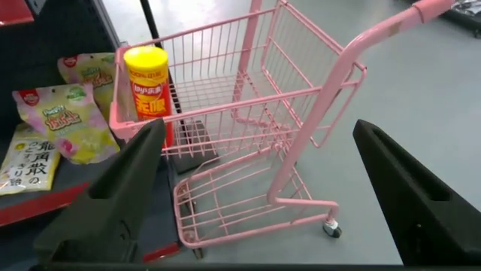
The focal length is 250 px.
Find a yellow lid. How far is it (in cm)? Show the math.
Location: (144, 57)
Edges: (124, 58), (167, 58)
Apparent size = 167 − 124 = 43 px
Actual size ≈ 6.7 cm
Distance from the camera = focal length × actual size ÷ apparent size = 250 × 6.7 ÷ 43 = 39.0 cm
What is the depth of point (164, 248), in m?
0.87
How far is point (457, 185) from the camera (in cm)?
121.5
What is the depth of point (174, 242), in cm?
87.9
